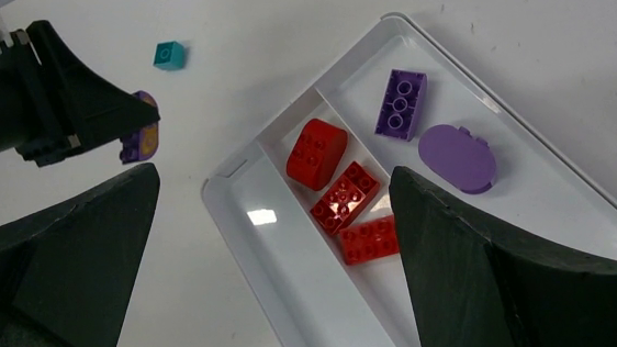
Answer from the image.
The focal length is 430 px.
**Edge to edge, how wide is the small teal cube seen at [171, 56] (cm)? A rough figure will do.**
4 centimeters

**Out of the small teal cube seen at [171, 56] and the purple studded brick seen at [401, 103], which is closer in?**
the purple studded brick

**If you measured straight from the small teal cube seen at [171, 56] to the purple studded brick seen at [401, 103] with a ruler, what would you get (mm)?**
298 millimeters

